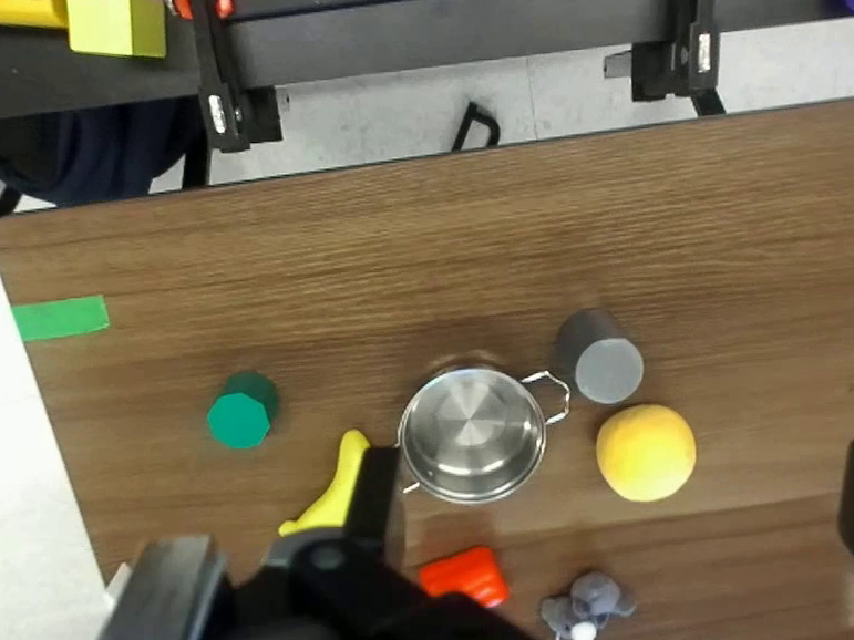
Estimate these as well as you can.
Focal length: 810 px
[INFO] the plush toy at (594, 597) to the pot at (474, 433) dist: 16 cm
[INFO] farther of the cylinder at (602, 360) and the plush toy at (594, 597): The plush toy
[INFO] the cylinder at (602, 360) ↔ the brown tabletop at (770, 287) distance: 15 cm
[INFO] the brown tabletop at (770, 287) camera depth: 56 cm
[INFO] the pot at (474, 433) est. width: 10 cm
